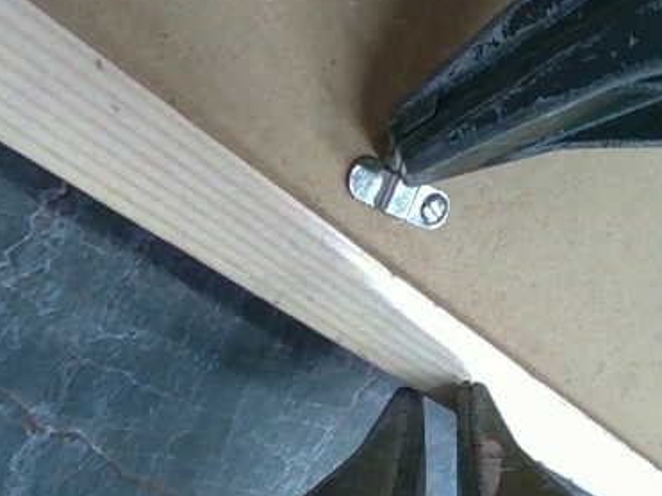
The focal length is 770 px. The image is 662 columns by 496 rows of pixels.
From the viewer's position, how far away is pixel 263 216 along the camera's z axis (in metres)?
0.115

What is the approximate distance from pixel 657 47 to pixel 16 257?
0.094m

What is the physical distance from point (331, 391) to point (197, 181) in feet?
0.203

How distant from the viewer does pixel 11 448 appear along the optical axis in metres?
0.127

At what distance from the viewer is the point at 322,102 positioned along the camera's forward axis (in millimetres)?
126

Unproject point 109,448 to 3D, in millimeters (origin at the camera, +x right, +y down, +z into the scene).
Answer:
(-37, 34, 135)

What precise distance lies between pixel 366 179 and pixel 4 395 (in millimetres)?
66

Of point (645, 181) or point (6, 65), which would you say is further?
point (645, 181)

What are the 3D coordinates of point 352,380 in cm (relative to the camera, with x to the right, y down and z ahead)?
(0.5, 2.7, 15.7)

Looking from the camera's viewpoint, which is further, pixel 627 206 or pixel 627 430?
pixel 627 430

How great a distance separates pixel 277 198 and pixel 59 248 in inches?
1.35

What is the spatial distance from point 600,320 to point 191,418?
3.80 inches

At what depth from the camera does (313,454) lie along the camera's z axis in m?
0.157

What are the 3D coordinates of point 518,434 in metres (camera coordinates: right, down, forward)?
(0.040, 0.040, 0.160)

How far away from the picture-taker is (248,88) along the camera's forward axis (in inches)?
4.69

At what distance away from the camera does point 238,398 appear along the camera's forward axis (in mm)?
145

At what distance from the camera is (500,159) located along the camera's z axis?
127mm

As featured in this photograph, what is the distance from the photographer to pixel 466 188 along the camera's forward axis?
0.145 meters

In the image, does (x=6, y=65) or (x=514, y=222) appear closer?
(x=6, y=65)

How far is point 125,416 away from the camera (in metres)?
0.135

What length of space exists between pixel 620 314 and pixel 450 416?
49 mm

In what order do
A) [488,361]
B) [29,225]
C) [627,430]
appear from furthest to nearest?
1. [627,430]
2. [488,361]
3. [29,225]

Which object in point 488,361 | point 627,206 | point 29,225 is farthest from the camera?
point 627,206
